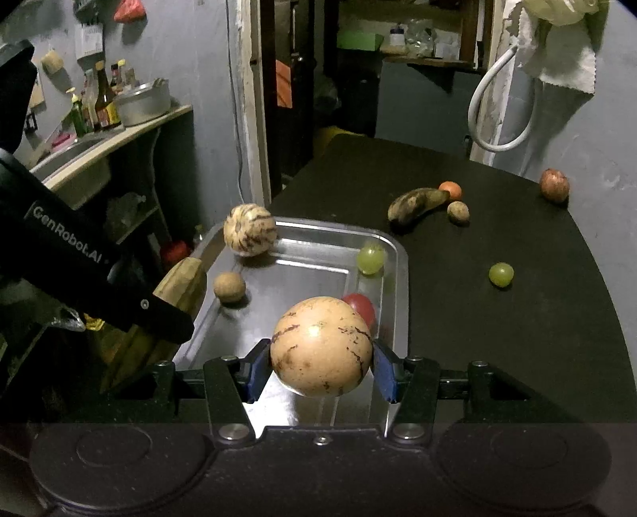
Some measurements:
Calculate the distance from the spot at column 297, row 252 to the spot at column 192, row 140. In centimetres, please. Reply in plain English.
Straight line: 93.2 cm.
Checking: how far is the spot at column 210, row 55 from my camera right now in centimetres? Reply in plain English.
71.9 cm from the camera.
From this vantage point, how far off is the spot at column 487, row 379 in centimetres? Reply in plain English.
Depth: 7.6 cm.
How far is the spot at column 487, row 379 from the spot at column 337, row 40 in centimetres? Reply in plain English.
Straight line: 207.9 cm.
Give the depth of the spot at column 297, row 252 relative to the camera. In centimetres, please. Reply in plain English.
Its depth is about 30.3 cm.
